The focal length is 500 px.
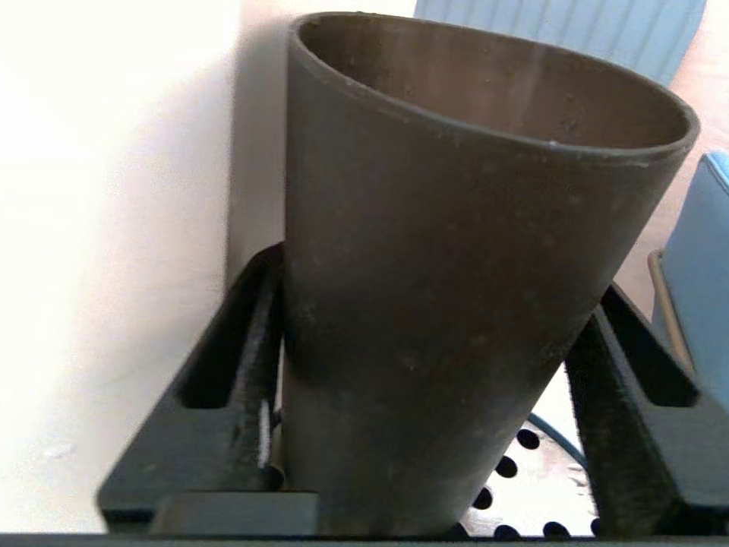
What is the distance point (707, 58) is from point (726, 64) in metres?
0.032

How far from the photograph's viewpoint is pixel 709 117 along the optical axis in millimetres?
899

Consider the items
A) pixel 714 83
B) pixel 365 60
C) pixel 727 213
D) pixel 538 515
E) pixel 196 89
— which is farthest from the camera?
pixel 714 83

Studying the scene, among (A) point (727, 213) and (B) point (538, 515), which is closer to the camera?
(B) point (538, 515)

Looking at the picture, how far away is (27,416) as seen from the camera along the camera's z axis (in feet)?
0.326

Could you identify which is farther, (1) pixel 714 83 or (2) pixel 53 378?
(1) pixel 714 83

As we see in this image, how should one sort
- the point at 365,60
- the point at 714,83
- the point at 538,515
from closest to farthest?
the point at 365,60 < the point at 538,515 < the point at 714,83

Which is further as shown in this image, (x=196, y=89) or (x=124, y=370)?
(x=124, y=370)

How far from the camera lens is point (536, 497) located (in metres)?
0.159

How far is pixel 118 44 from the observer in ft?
0.232

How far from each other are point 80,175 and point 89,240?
0.012 metres

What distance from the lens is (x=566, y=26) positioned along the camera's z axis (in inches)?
40.34

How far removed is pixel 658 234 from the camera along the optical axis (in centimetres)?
100.5

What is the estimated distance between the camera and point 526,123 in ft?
0.346

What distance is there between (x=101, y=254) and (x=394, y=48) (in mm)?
70

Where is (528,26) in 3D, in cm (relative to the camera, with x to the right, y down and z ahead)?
(34.4, -51.8, 104.8)

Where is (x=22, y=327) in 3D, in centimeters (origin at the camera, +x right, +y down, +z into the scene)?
(-6.0, 0.9, 8.8)

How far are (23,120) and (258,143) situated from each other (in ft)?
0.128

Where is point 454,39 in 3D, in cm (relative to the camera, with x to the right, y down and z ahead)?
(1.9, -5.0, 10.6)

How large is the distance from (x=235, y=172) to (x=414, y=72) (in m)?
0.045

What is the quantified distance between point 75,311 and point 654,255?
100.6cm

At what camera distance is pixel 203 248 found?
95 mm

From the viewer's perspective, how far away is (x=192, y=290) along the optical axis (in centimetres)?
9.8
